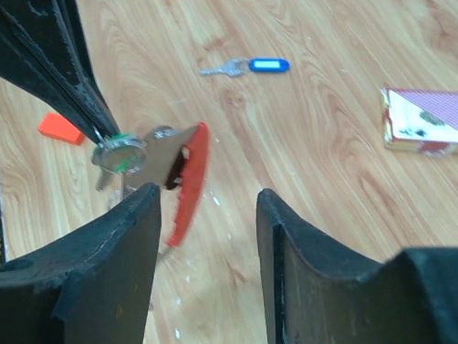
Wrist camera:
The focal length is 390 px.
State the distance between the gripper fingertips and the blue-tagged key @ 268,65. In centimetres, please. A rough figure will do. 34 centimetres
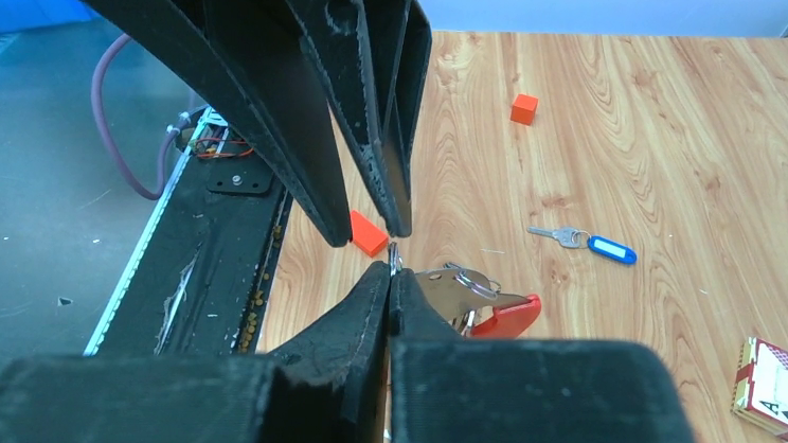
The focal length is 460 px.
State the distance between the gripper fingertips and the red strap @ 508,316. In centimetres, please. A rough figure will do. 6 centimetres
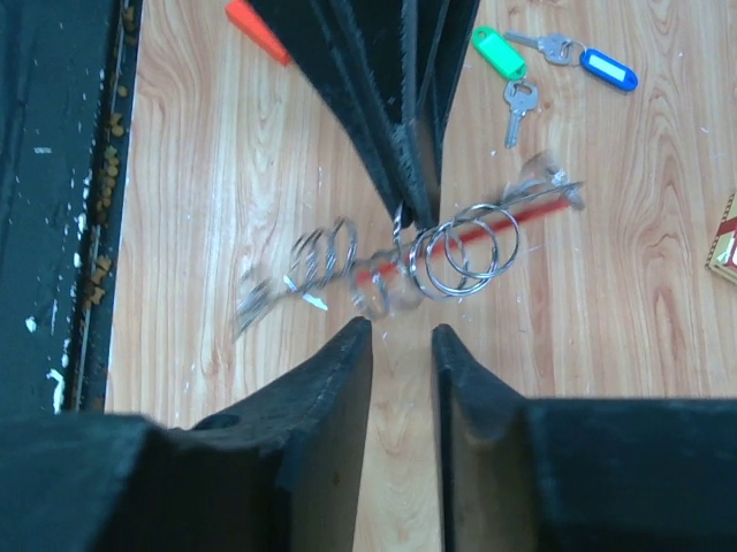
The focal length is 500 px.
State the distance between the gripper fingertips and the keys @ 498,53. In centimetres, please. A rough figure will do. 28 centimetres
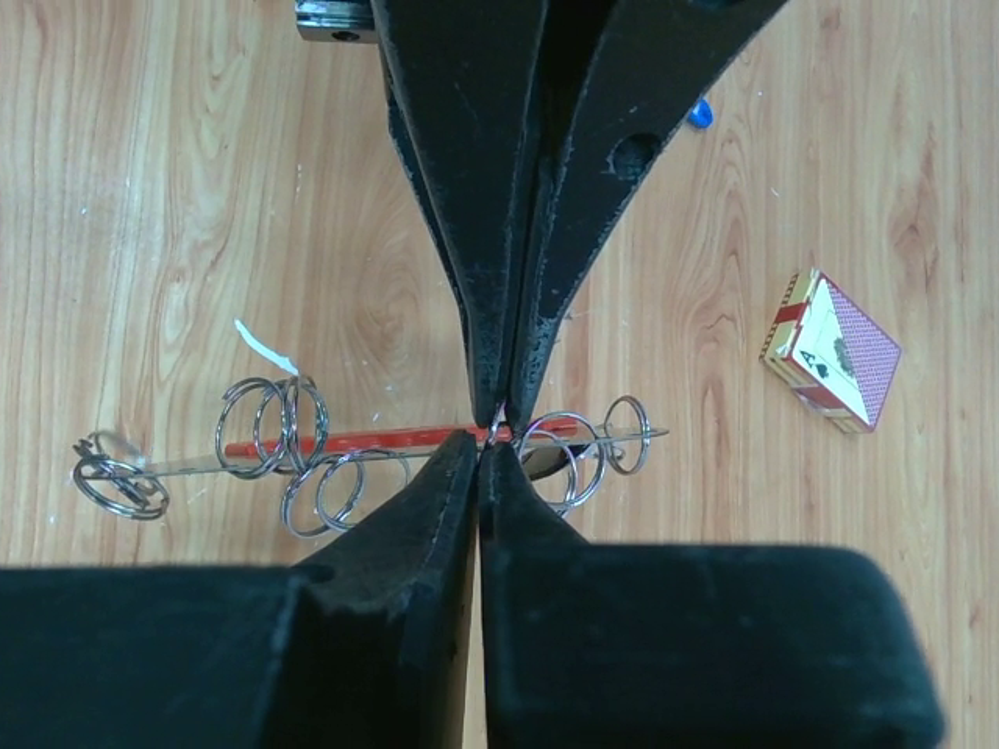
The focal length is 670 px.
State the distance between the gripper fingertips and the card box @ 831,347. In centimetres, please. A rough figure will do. 33 centimetres
